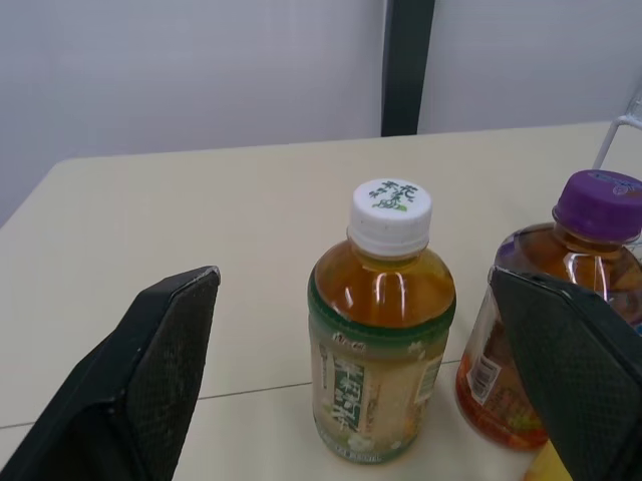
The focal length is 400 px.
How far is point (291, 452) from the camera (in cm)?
21.9
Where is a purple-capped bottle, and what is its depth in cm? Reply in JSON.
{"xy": [580, 248], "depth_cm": 15.8}
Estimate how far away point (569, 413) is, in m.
0.071
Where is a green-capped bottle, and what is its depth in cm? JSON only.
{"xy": [379, 290], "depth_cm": 15.1}
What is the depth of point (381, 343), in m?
0.151
